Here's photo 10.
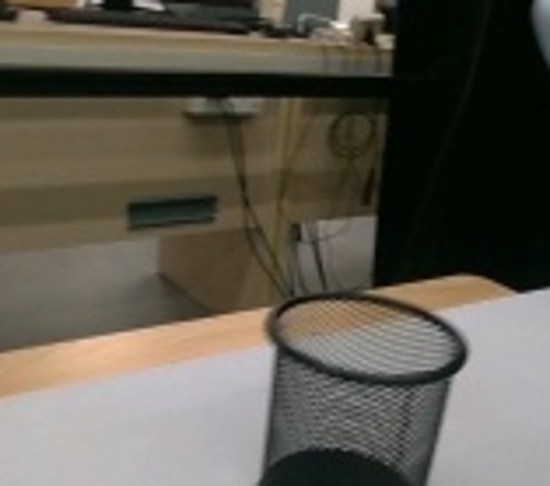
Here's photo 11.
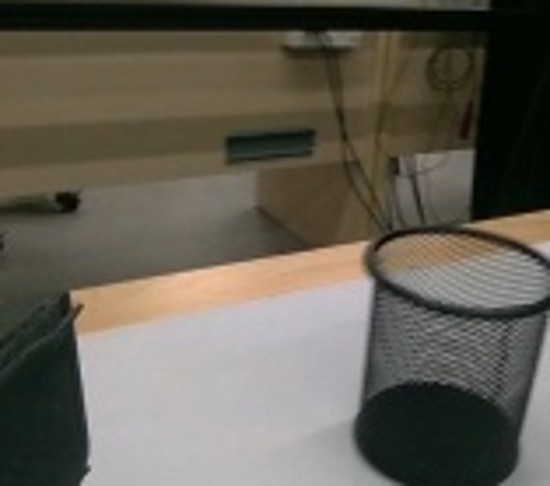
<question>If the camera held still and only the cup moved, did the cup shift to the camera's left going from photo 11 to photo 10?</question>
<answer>Yes</answer>
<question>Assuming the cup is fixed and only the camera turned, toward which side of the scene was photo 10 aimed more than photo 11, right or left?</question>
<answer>Right</answer>
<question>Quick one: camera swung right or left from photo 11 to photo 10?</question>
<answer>Right</answer>
